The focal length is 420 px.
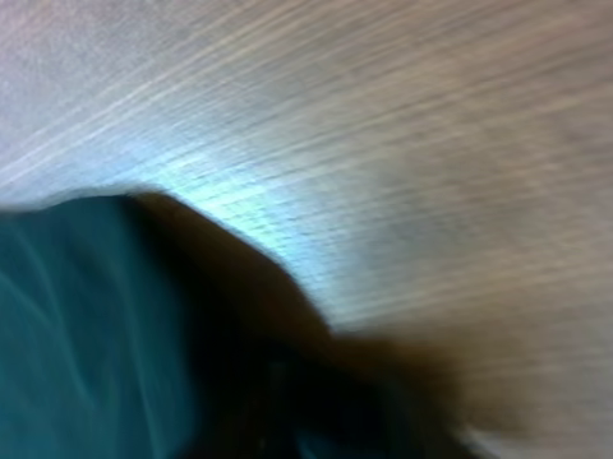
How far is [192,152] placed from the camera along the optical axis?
0.392 feet

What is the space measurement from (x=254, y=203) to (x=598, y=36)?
0.273ft

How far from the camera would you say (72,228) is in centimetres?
14.1

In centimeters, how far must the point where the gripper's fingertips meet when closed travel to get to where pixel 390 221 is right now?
3.9

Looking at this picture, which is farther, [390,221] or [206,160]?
[206,160]

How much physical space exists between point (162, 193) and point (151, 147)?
14 mm

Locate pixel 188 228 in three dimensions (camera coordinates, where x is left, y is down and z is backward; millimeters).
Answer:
(34, 0, -123)

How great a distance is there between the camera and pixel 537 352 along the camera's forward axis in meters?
0.083

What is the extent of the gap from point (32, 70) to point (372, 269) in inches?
5.41

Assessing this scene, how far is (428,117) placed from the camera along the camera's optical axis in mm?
88

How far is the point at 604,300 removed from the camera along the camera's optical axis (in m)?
0.076

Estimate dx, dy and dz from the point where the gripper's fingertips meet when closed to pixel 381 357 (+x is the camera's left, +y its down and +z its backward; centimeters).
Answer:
(-1.2, -0.3, -0.5)

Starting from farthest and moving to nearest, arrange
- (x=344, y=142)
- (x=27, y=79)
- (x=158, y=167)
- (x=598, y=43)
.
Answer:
(x=27, y=79) → (x=158, y=167) → (x=344, y=142) → (x=598, y=43)

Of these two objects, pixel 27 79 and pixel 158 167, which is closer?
pixel 158 167

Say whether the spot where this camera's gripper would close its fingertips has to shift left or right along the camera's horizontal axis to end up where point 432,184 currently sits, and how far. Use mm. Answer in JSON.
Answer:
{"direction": "right", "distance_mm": 22}

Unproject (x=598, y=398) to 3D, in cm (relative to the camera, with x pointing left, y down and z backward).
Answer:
(-5.8, 3.4, -7.8)

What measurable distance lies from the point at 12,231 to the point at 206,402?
0.328 feet

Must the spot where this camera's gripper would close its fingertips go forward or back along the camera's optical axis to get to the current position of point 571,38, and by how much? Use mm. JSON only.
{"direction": "back", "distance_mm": 20}

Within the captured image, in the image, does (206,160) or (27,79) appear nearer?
(206,160)

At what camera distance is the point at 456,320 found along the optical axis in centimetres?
9.0

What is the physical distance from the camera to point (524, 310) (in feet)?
0.273

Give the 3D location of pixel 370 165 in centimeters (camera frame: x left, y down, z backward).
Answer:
(-1.5, -1.5, -9.5)

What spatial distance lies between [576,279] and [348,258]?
0.160ft

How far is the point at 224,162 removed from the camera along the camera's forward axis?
0.376 feet

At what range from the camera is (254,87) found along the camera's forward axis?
10.8 centimetres

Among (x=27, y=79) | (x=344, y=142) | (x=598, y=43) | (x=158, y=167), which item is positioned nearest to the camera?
(x=598, y=43)
